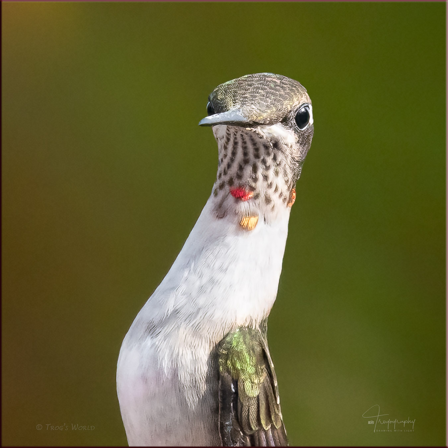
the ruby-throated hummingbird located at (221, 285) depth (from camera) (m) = 0.094
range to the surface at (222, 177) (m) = 0.096
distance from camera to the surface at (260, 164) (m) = 0.093
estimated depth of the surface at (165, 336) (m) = 0.093
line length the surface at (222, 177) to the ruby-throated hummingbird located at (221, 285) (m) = 0.013
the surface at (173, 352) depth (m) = 0.093
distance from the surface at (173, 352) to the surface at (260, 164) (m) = 0.024
